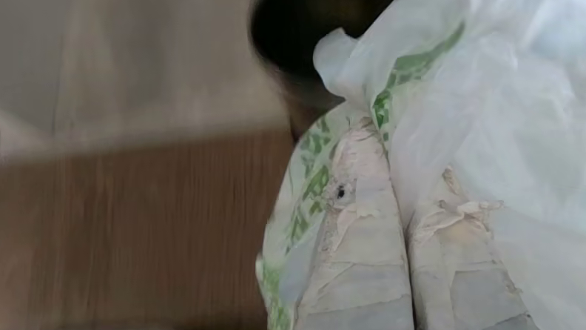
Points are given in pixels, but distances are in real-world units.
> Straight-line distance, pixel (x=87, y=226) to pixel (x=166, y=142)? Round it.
19 centimetres
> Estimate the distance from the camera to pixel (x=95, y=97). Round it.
Approximately 91 centimetres.
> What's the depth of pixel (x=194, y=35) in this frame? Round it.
That's 91 centimetres.
